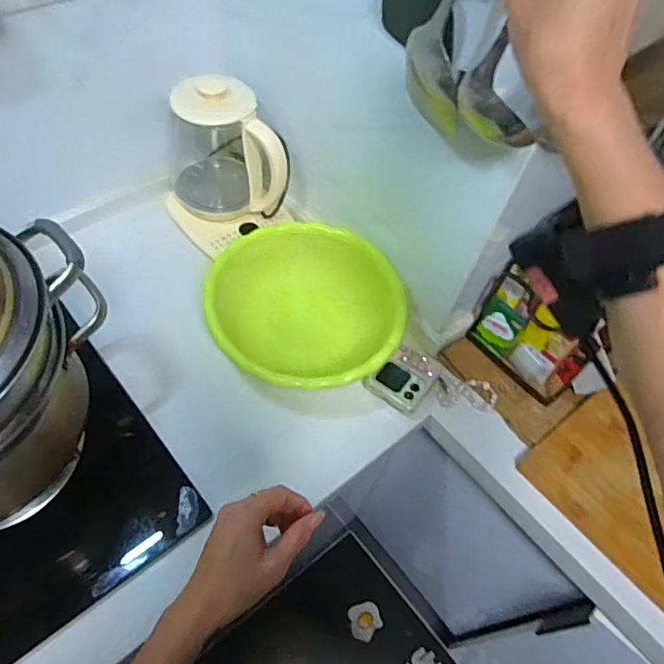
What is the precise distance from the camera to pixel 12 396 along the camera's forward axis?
43.8 centimetres

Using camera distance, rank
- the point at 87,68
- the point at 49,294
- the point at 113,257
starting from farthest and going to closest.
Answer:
the point at 113,257 > the point at 87,68 > the point at 49,294

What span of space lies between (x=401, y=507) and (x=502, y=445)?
594 mm

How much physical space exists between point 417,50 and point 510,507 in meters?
0.567

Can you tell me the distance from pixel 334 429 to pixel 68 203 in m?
0.547

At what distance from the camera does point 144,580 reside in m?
0.579

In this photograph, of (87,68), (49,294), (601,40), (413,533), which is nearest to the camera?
(601,40)

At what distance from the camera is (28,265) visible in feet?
1.517

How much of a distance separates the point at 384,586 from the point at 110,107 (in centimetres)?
120.2

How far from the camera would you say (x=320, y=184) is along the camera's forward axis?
885 mm

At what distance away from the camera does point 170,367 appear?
0.760 metres

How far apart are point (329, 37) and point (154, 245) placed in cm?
41.4

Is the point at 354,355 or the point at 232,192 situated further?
the point at 232,192

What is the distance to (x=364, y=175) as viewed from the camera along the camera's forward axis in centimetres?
85.4

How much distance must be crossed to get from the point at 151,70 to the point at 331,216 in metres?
0.347

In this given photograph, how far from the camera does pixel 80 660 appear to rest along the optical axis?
0.534 meters

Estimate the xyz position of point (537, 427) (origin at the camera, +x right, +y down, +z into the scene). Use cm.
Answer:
(27.5, 13.0, 73.8)

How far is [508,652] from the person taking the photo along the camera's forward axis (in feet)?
3.968

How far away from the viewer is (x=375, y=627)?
1281mm

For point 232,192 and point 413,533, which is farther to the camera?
point 413,533

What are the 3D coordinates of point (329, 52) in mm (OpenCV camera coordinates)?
(-6, -416, 807)

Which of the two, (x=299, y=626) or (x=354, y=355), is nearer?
(x=354, y=355)

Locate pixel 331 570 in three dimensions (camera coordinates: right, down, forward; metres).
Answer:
(-0.003, 0.603, 1.327)
